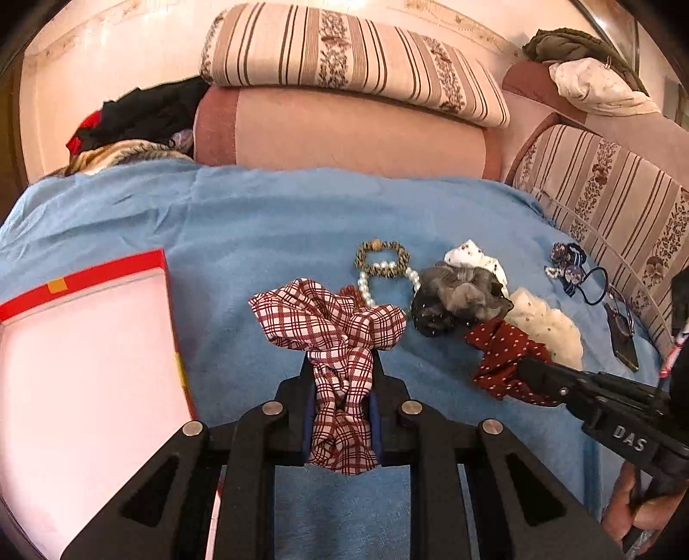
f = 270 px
I want to know how far the red-and-white checked scrunchie at (331, 323) is from the camera. Use a full sentence.
Answer:
Along the camera's viewing axis, the red-and-white checked scrunchie at (331, 323) is 4.1in out.
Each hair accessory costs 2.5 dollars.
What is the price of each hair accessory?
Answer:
2.5 dollars
What distance is the grey scrunchie at (456, 297) from the camera at? Use a full sentence.
Answer:
The camera's distance to the grey scrunchie at (456, 297) comes out to 7.4in.
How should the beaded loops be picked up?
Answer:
Gently, without pulling on the beads.
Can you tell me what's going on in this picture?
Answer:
A black gripper holds a piece of checked fabric above a blue cloth, with a shallow box on the left, other hair accessories and beads nearby, and striped cushions behind.
